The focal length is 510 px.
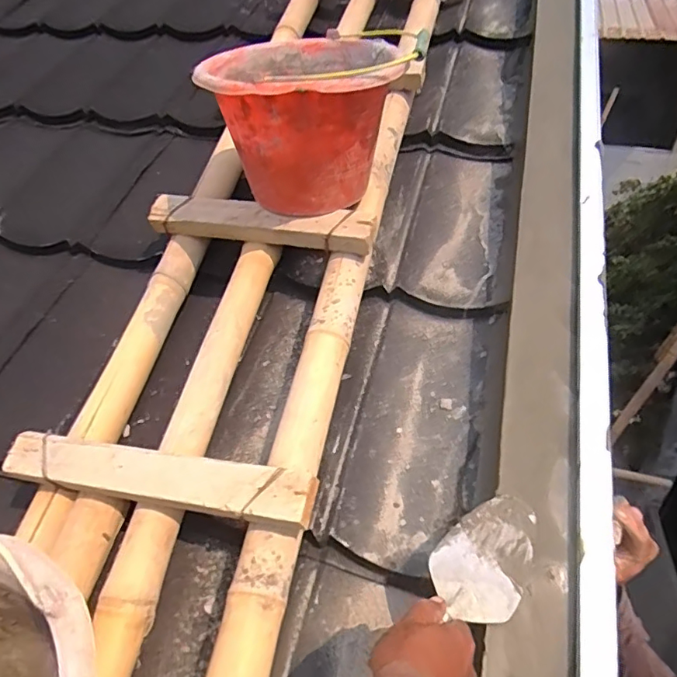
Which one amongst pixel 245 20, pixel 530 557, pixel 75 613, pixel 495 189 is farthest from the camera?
pixel 245 20

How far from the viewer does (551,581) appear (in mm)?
508

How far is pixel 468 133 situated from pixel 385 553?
0.760 m

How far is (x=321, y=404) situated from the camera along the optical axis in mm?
635

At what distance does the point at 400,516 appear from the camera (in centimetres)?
61.8

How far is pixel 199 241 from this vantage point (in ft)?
2.789

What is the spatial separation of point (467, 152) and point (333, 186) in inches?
14.60

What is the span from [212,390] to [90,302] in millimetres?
349

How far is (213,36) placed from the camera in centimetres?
125.4

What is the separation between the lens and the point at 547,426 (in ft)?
1.953

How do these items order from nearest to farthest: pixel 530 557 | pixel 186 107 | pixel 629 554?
pixel 530 557 < pixel 629 554 < pixel 186 107

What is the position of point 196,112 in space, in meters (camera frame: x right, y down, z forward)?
(-0.316, -0.502, 1.123)

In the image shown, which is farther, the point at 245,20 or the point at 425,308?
the point at 245,20

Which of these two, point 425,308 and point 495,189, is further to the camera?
point 495,189

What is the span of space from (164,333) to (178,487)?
0.907 ft

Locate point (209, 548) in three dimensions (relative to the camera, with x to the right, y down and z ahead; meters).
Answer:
(-0.164, 0.266, 0.642)

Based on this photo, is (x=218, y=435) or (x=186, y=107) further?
(x=186, y=107)

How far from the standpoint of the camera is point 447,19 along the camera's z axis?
1.201 m

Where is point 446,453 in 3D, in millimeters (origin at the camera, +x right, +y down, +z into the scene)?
(141, 150, 658)

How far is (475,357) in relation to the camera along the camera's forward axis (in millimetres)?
739

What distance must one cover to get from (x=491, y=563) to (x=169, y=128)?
104.3cm

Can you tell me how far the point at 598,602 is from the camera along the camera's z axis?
1.607 feet

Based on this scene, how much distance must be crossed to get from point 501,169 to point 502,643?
0.769 meters
